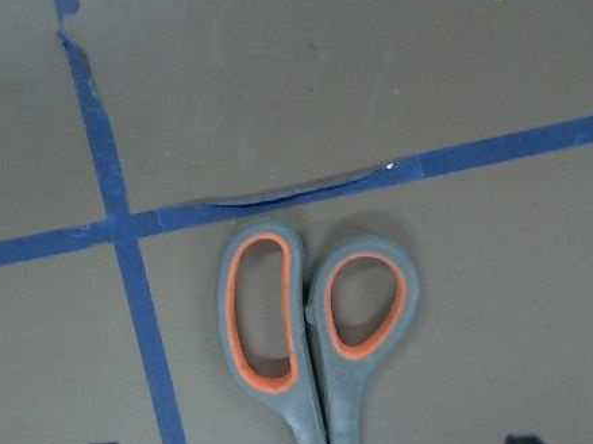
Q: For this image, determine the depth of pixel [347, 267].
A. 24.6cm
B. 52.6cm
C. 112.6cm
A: A
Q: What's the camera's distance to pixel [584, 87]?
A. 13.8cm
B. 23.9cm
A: B
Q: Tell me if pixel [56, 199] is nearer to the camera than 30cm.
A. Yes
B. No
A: A
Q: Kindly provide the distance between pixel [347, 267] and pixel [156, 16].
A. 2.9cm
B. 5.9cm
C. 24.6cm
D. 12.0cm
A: D
